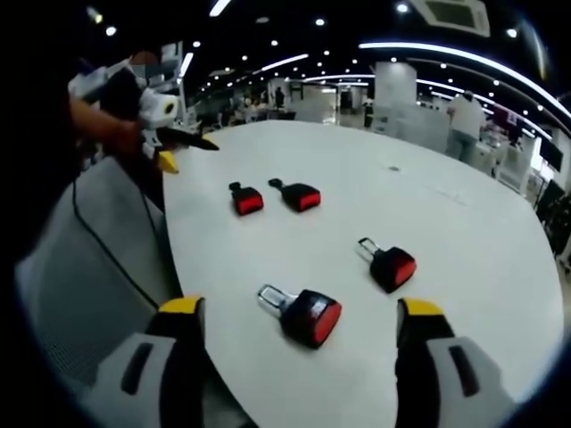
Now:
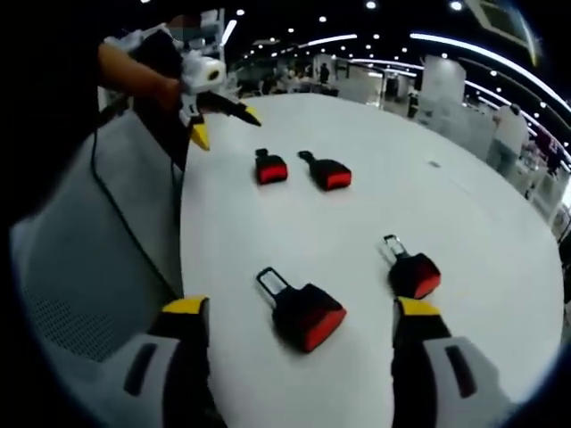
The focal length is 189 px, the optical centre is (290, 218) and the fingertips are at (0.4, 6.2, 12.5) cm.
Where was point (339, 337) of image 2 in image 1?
[339, 328]
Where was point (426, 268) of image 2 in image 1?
[400, 258]
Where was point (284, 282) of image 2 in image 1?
[282, 294]
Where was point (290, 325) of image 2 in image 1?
[296, 327]
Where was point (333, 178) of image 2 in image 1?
[305, 200]
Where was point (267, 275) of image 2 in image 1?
[266, 290]
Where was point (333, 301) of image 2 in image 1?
[328, 299]
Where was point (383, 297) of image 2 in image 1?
[369, 289]
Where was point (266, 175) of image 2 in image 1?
[244, 206]
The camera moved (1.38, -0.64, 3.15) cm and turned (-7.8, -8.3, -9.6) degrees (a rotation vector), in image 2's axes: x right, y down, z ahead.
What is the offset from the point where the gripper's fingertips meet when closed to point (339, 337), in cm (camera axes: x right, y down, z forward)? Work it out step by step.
In image 1: (339, 328)
Lens distortion: noticeable, but triangulation still works here
Corrected for the turn = (339, 328) rotated by (7.8, 8.3, 9.6) degrees = (348, 308)
Disparity in y = 308 − 337 = -29 px
Pixels from centre = 308 − 218 = 90 px
Depth = (focal length × move down − pixels from centre × move ahead) ÷ disparity = (189 × (-0.64) − 90 × 3.15) ÷ (-29) = (-120.96 − 283.5) ÷ (-29) = -404.46 ÷ (-29) = 13.9 cm
Right of the camera ≈ 4.3 cm
Down from the camera ≈ 10.5 cm
From the fingertips = (right, down, depth) − fingertips = (4.3, 10.5, 13.9) − (0.4, 6.2, 12.5) = (3.9, 4.3, 1.4) cm
Between the fingers? no
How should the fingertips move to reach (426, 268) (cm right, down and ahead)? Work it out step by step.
In image 1: (400, 258)
Lens distortion: too large to triangulate
Depth ≈ 15.0 cm
Right of the camera ≈ 13.8 cm
Down from the camera ≈ 5.1 cm
From the fingertips = (right, down, depth) − fingertips = (13.8, 5.1, 15.0) − (0.4, 6.2, 12.5) = (13.4, -1.1, 2.5) cm
Between the fingers? no
